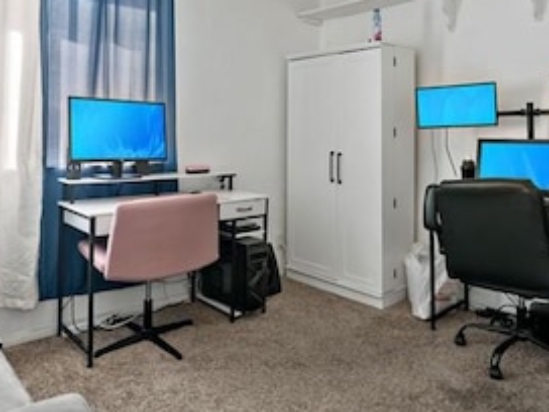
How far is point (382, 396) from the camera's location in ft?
7.87

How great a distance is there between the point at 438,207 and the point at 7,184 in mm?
2276

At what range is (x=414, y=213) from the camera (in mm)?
3807

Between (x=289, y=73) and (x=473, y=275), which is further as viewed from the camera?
(x=289, y=73)

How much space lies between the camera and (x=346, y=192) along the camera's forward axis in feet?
11.9

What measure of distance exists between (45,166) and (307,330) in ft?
5.93

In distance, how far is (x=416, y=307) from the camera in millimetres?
3373

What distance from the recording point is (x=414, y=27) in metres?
3.62

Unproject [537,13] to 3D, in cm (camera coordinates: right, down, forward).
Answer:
(166, -124, 304)

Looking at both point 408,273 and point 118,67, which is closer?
point 118,67

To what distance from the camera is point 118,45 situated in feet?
9.53

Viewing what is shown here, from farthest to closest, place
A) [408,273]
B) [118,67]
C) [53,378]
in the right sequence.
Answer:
[408,273]
[118,67]
[53,378]

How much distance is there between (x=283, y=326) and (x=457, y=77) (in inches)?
81.7

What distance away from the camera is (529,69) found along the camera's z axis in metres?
3.14

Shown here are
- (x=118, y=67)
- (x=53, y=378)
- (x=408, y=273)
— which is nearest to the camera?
(x=53, y=378)

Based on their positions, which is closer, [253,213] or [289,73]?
[253,213]

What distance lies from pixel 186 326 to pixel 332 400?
3.50ft

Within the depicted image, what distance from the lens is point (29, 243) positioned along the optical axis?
271 cm

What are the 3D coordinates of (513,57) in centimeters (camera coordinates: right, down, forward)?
(156, -100, 319)

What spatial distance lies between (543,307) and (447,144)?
120 centimetres

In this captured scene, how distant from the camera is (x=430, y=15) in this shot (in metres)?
3.52

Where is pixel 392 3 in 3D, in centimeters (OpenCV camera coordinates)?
(91, -159, 365)

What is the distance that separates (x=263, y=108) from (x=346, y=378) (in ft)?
7.05
